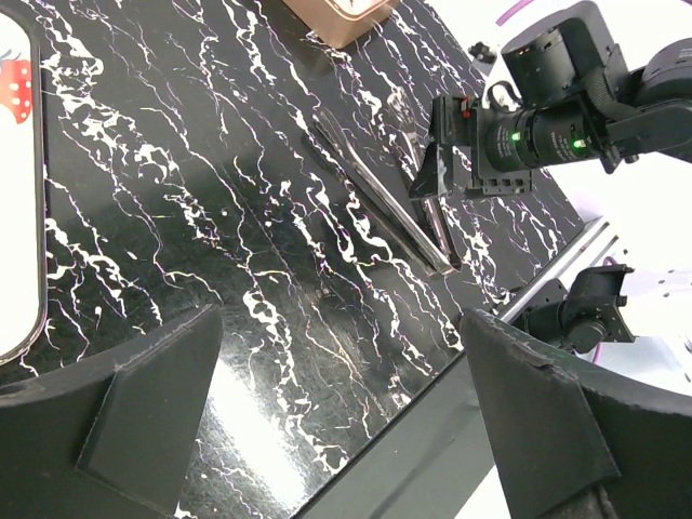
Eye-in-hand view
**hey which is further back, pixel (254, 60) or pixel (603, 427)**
pixel (254, 60)

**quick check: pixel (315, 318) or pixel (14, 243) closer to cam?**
pixel (14, 243)

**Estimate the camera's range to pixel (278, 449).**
approx. 0.405 m

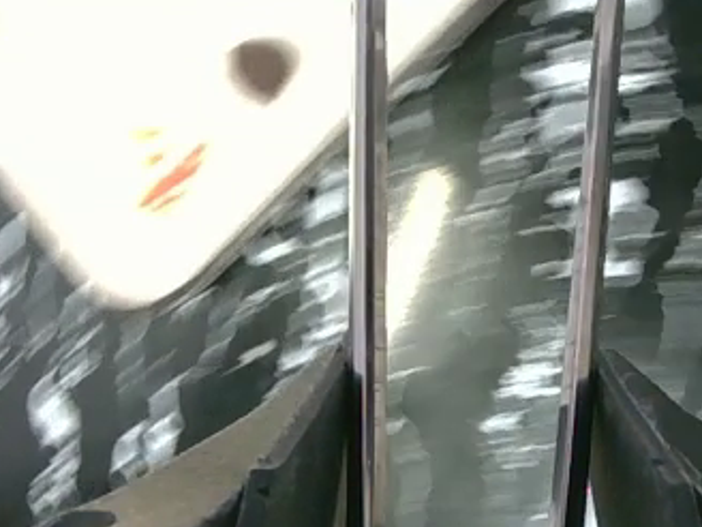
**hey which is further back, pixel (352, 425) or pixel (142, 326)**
pixel (142, 326)

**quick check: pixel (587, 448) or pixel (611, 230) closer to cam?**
pixel (587, 448)

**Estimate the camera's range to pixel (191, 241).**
approx. 0.399 m

